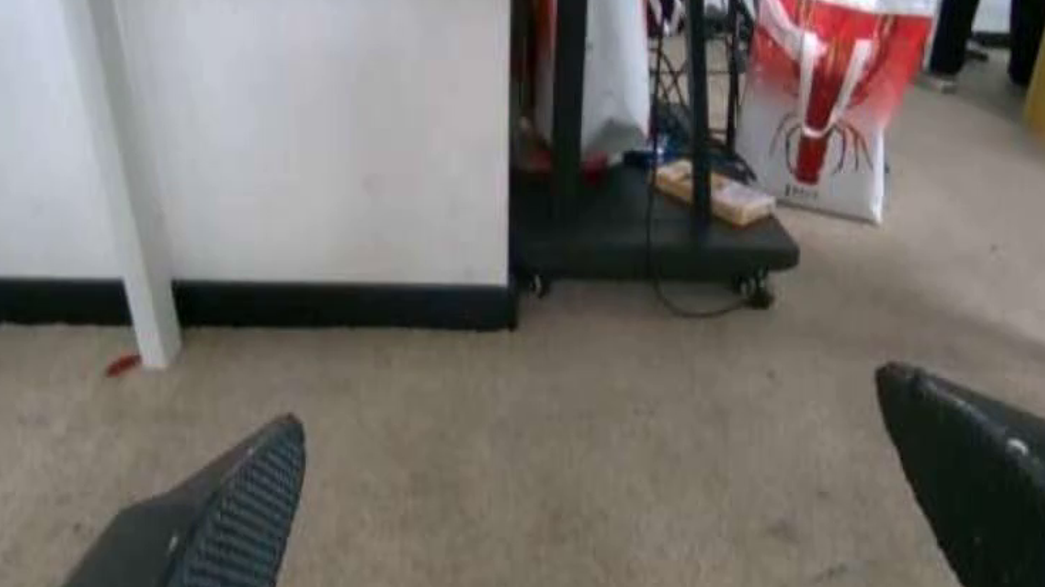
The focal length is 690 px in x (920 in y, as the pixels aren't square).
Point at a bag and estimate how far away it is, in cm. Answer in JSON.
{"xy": [838, 50], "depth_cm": 121.0}
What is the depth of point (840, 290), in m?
1.072
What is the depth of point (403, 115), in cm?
82.4
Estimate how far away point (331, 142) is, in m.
0.831
